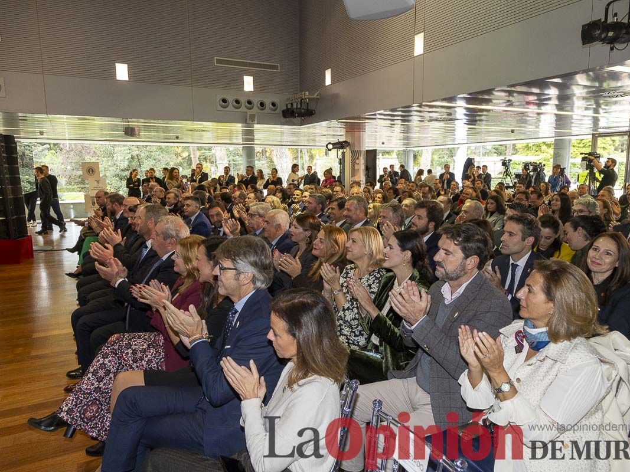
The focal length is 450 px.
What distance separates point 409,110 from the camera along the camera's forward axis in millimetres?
9710

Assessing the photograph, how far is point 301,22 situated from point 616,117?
8.78 metres

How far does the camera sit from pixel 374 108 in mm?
10110

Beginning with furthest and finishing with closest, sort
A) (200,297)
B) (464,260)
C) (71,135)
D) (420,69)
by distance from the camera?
(71,135) → (420,69) → (200,297) → (464,260)

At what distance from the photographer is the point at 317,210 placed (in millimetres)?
6462

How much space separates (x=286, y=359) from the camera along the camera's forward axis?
194cm

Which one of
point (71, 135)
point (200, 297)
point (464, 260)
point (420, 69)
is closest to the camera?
point (464, 260)

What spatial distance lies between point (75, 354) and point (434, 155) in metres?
20.5

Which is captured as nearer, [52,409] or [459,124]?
[52,409]

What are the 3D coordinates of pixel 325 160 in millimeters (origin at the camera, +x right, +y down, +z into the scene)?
(502, -3511, 20869)

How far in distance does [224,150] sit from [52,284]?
11.9m

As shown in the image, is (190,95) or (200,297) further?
(190,95)

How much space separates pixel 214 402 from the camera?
1910 mm

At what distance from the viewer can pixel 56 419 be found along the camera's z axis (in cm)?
307

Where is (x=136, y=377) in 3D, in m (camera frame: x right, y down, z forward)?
(-0.96, 0.76, 2.45)

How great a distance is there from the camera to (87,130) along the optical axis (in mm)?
13459

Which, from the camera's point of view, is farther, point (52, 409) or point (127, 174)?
point (127, 174)

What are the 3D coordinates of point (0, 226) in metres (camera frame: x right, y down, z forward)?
(-5.87, -0.18, 8.57)

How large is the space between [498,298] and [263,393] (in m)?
1.23

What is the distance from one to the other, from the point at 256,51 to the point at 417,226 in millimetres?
10183

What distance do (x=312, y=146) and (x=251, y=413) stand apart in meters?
18.7

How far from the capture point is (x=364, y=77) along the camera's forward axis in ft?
34.7

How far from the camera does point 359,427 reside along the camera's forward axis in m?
2.04
